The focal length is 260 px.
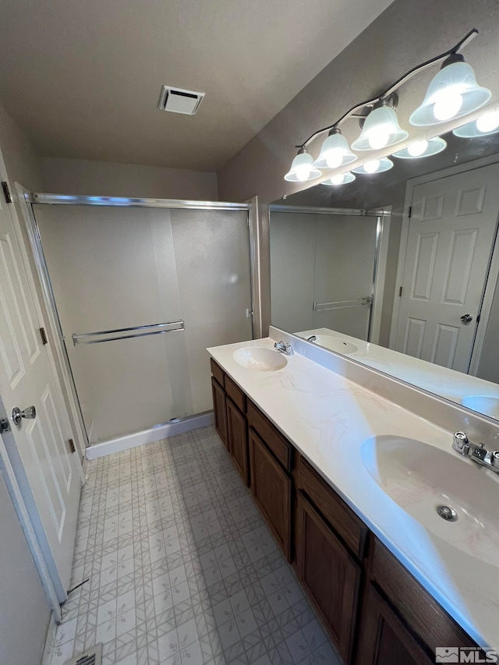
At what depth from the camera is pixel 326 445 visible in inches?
35.1

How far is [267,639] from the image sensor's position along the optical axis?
3.40 feet

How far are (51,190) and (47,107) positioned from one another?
2.75ft

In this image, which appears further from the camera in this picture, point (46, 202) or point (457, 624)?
point (46, 202)

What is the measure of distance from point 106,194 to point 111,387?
168 centimetres

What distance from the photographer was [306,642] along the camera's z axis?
1024 millimetres

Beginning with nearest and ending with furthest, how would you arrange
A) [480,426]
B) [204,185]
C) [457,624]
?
[457,624] < [480,426] < [204,185]

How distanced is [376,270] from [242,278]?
1260 mm

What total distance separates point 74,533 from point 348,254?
2.17 metres

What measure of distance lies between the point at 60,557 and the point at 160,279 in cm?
169

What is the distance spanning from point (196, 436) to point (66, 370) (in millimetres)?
1143

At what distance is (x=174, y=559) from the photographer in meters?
1.34

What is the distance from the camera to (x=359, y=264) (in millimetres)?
1371

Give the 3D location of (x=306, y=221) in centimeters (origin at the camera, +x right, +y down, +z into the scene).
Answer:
(37, -71, 168)

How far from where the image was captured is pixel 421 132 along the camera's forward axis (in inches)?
36.9

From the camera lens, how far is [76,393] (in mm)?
1958

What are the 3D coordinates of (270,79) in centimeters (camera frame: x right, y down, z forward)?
(11, -128, 133)

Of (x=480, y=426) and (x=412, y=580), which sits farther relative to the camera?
(x=480, y=426)

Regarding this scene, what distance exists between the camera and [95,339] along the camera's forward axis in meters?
1.94

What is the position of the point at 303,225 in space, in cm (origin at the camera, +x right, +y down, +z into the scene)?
(35, -70, 171)

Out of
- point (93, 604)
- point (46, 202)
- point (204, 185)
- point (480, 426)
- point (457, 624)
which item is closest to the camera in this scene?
point (457, 624)

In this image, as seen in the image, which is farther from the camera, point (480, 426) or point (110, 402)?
point (110, 402)

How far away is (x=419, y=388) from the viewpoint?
1.02m
